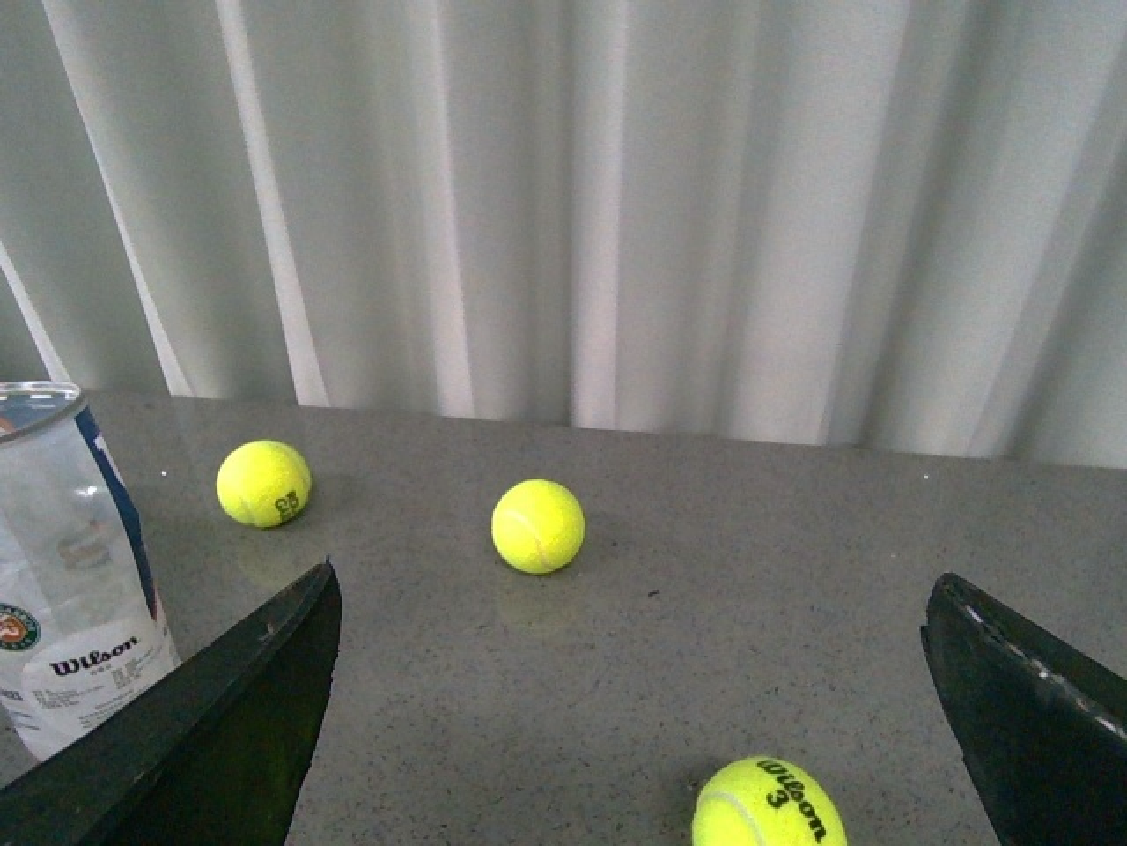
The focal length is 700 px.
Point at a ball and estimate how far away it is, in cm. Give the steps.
Location: (772, 806)
Endpoints: (696, 801), (832, 801)
Span in the image = 832 − 696 = 136 px
Real span ≈ 6.0 cm
Depth = focal length × real span / span in the image = 700 × 6.0 / 136 = 30.9 cm
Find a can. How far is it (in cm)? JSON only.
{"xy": [69, 566], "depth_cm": 28.9}
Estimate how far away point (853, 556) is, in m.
0.549
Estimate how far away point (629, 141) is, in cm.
56.4
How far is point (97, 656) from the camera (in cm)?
31.2
